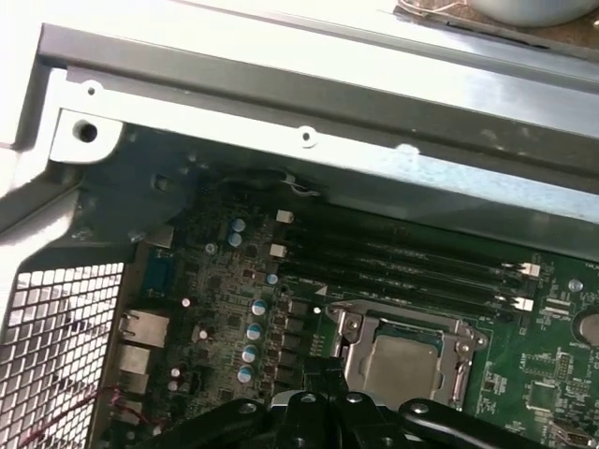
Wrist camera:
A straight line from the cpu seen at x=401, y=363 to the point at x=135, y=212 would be 6.7 in long.
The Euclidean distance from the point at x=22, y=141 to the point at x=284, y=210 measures 6.4 in.
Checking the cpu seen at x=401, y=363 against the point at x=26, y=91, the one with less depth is the point at x=26, y=91.
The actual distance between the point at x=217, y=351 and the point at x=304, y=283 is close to 2.7 in.
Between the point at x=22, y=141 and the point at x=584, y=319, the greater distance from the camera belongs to the point at x=584, y=319.
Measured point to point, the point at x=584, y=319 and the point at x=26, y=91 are 11.4 in apart.
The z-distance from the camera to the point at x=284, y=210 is 9.3 in.
